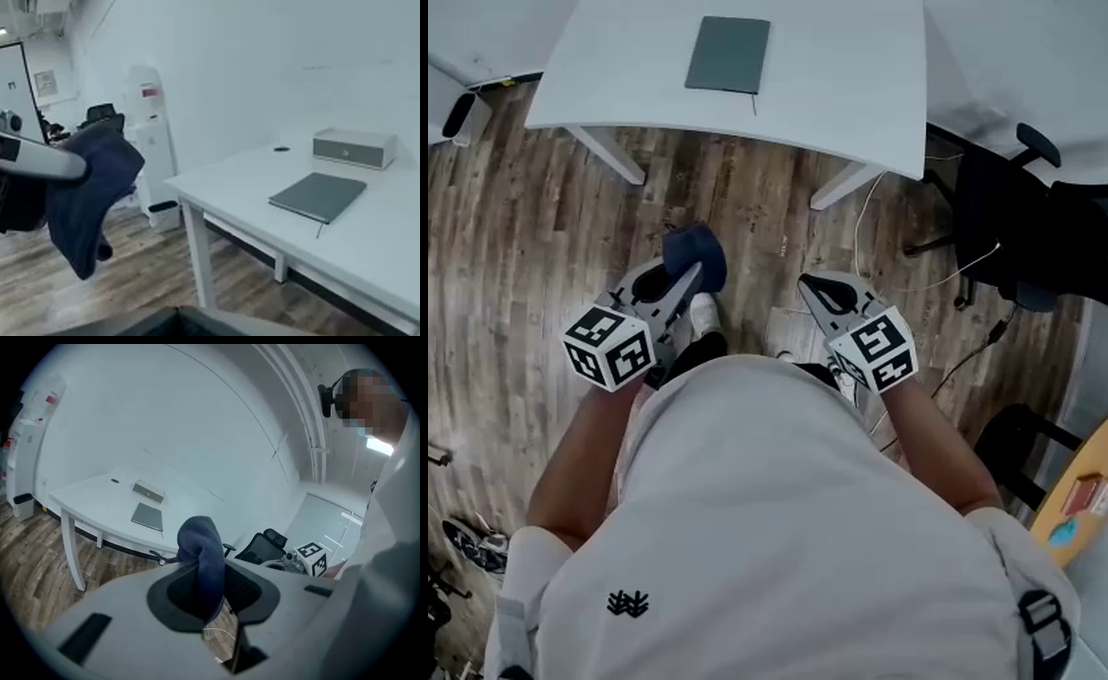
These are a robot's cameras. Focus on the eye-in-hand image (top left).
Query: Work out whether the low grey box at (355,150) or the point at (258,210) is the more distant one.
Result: The low grey box at (355,150) is deeper.
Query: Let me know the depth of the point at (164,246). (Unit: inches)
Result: Roughly 61.4 inches from the viewpoint.
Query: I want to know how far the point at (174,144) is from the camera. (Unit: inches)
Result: Around 72.6 inches.
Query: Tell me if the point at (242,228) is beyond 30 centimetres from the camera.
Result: Yes
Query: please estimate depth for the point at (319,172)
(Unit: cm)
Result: It's about 67.7 centimetres away.
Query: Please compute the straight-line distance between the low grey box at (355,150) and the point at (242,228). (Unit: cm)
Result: 45.3 centimetres or so.
